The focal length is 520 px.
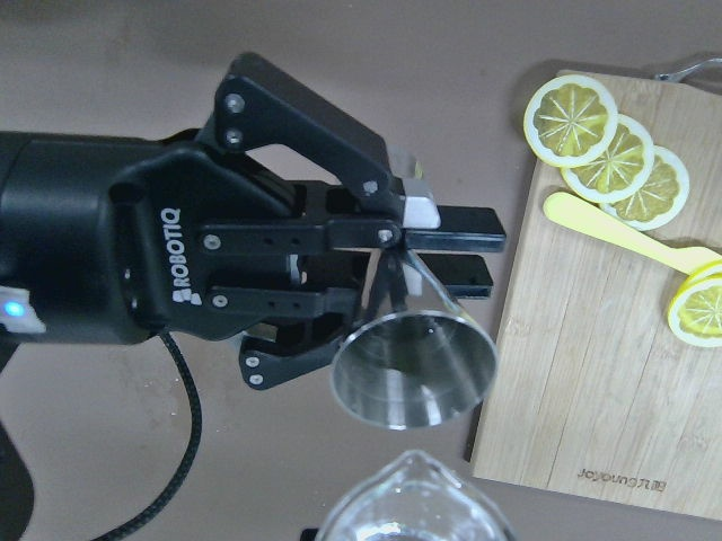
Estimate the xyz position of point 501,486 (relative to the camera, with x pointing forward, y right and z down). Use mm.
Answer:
(463, 123, 193)

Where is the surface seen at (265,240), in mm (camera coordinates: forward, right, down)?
(173, -32, -9)

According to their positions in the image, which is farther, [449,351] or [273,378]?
[273,378]

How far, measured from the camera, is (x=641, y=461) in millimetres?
420

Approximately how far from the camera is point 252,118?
6.02 inches

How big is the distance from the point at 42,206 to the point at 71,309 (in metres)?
0.034

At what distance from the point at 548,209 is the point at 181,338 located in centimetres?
32.0

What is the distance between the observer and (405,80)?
14.42 inches

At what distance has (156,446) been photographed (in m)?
0.498

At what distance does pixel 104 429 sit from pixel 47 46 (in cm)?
34.0

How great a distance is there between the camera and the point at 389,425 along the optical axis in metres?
0.159

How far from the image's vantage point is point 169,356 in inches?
18.28

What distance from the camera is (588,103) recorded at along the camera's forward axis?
0.333m

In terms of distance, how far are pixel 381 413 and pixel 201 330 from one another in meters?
0.082

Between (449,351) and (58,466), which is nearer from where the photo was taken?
(449,351)

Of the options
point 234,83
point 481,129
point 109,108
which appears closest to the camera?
point 234,83

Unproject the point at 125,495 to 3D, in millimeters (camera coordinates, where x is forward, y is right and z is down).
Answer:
(522, -237, 228)

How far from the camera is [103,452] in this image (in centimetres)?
50.8

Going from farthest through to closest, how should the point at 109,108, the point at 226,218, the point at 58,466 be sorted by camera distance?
the point at 58,466
the point at 109,108
the point at 226,218

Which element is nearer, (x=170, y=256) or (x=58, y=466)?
(x=170, y=256)

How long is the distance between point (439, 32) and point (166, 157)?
0.256 meters

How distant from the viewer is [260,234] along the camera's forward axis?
17.2 centimetres

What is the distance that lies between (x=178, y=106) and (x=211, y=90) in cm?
2.9
